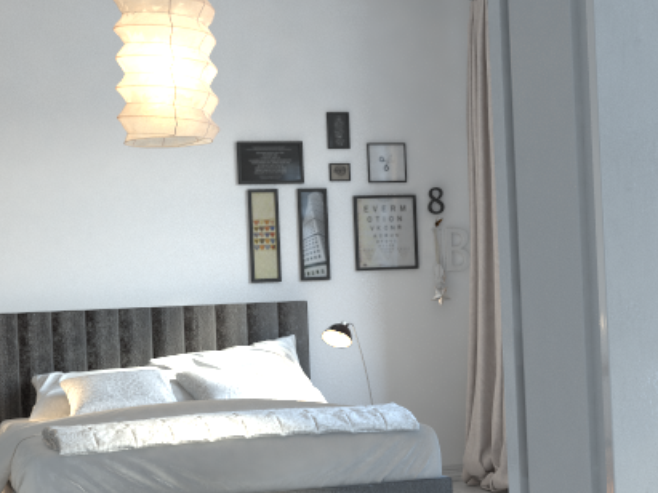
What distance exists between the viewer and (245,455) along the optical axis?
5355mm

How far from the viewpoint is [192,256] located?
24.9 feet

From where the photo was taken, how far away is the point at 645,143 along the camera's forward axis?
201cm

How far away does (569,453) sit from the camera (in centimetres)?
212

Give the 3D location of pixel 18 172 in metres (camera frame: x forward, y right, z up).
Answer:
(7.34, -1.59, 0.38)

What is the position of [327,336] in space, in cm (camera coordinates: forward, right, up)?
(724, -1, -46)

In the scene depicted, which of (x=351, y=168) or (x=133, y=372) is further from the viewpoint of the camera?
(x=351, y=168)

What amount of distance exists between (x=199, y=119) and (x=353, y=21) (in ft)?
11.2

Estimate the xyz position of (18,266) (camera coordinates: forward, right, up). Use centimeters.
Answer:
(732, -159, -10)

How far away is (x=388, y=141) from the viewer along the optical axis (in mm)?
7933

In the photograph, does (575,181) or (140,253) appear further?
(140,253)

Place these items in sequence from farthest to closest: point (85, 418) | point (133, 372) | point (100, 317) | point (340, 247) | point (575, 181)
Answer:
point (340, 247) > point (100, 317) > point (133, 372) > point (85, 418) > point (575, 181)

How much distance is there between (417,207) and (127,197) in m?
1.62

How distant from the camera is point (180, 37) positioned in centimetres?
463

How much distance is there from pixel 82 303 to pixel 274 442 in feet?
7.53

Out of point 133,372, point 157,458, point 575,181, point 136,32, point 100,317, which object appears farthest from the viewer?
point 100,317

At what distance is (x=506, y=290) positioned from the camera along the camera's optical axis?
7.63 ft

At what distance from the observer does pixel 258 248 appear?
25.2 ft

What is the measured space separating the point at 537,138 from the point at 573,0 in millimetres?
227

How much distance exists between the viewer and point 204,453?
532cm

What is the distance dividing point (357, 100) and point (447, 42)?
2.10 ft

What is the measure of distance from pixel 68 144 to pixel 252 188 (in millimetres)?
999

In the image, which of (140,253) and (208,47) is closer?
(208,47)
